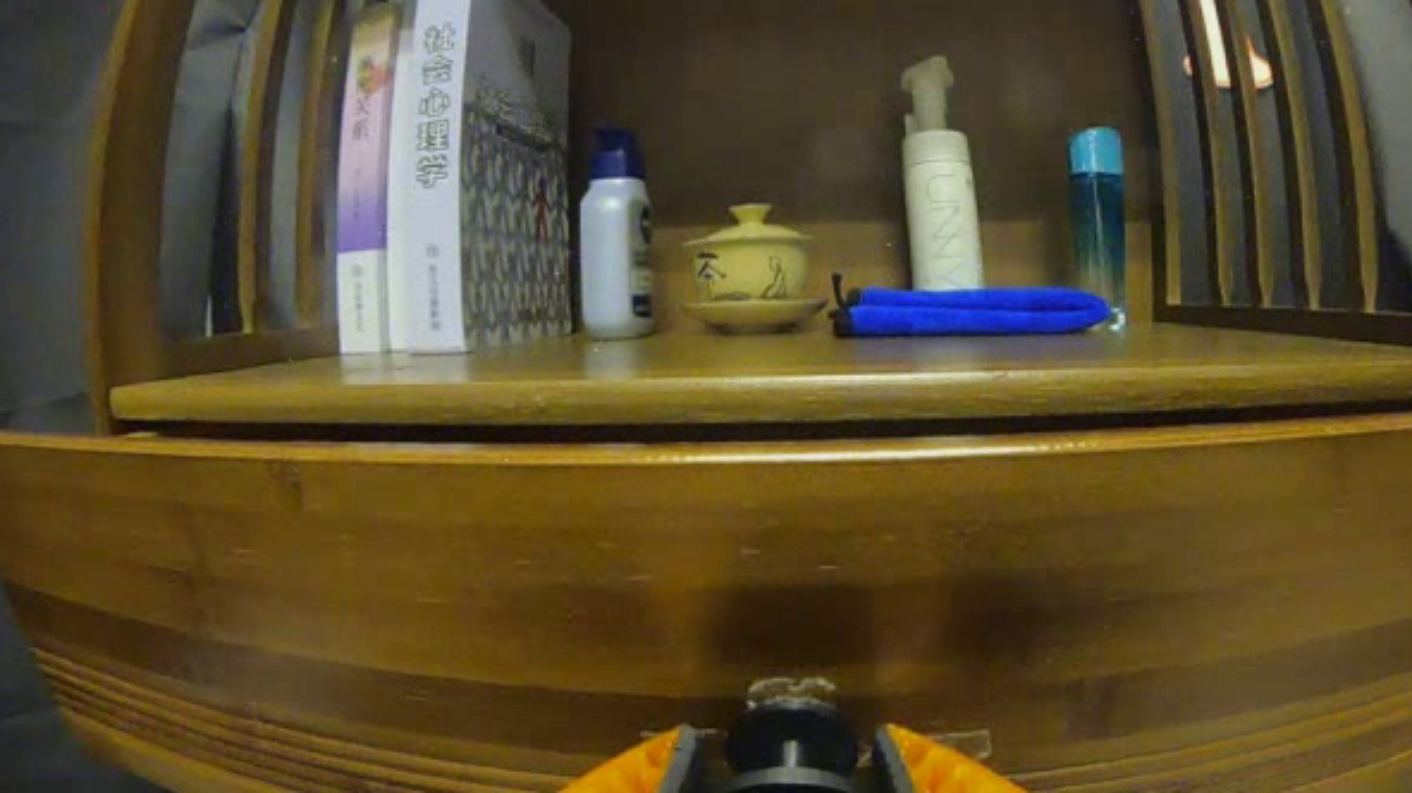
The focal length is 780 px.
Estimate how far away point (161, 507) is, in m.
0.17
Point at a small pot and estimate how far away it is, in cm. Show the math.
Position in the image: (753, 261)
Endpoints: (689, 254), (808, 250)
Size in the image = √((808 - 689)² + (254 - 250)²) = 119 px
True size ≈ 8.1 cm
Distance from the camera = focal length × true size / size in the image = 780 × 8.1 / 119 = 53.1 cm
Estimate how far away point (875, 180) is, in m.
0.63
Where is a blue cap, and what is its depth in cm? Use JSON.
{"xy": [617, 158], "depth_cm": 48.7}
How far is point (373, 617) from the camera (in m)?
0.17
